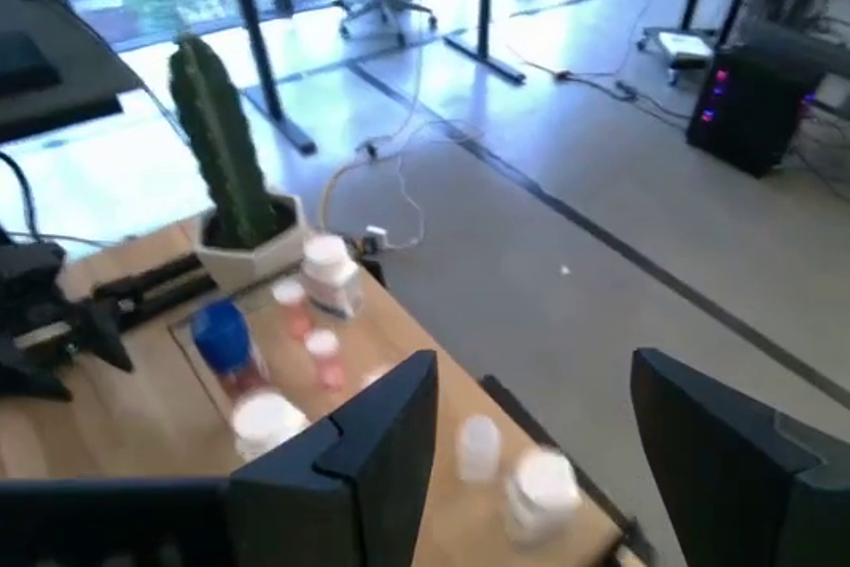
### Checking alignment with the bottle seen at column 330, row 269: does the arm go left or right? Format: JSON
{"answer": "left"}

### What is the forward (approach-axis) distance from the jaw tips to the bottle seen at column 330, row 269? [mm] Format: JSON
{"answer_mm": 366}

